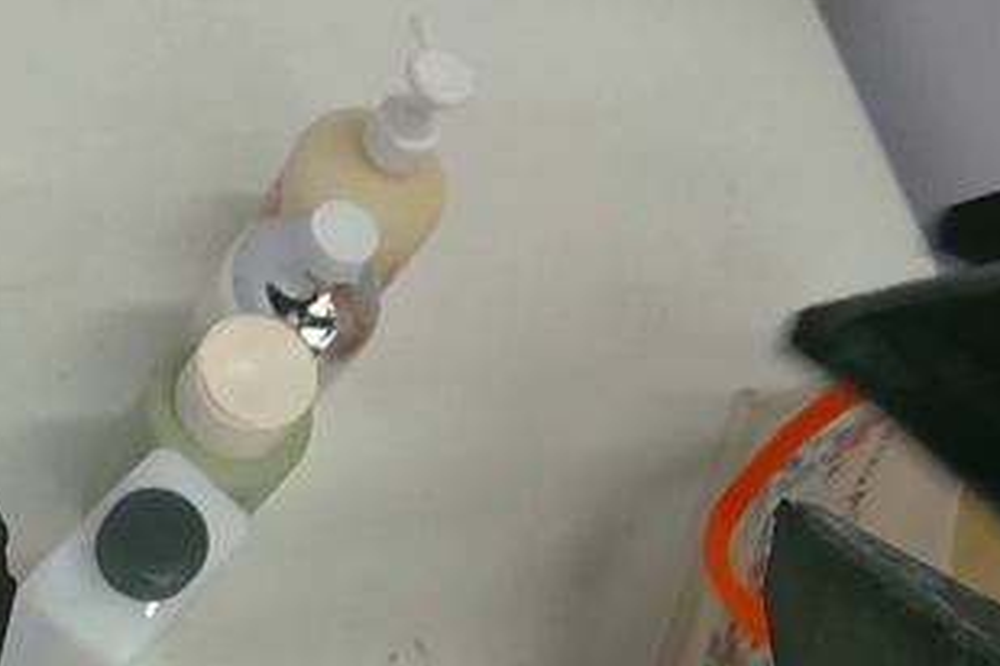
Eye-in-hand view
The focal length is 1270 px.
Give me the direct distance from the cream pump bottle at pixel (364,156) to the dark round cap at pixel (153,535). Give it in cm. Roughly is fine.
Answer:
23
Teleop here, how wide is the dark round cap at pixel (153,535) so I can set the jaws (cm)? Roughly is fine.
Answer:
4
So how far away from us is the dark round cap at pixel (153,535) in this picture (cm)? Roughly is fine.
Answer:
41
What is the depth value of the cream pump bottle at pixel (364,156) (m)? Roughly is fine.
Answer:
0.57
